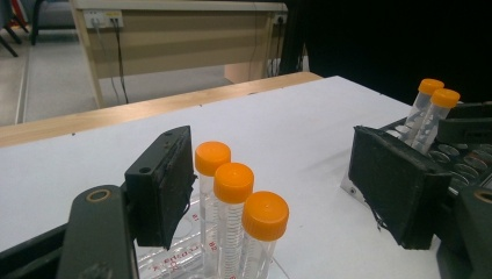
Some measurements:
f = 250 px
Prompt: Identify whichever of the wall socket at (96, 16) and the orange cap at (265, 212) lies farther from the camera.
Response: the wall socket

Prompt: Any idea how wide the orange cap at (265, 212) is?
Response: 2.0 centimetres

